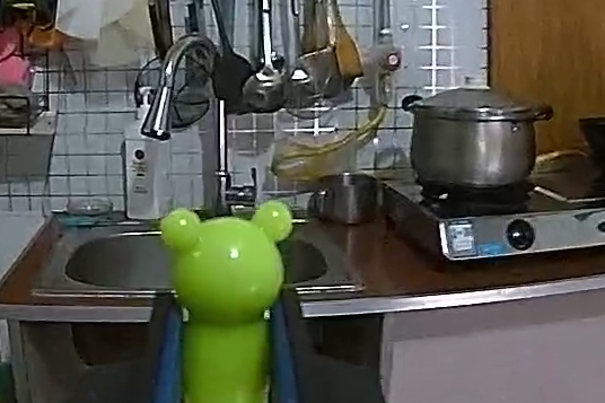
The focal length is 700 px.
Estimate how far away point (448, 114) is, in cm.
120.1
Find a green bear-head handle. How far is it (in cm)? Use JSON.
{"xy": [228, 260], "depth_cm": 11.1}
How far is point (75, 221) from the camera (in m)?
1.454
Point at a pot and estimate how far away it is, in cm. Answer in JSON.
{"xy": [473, 137], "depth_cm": 117.9}
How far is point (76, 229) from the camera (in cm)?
140.2
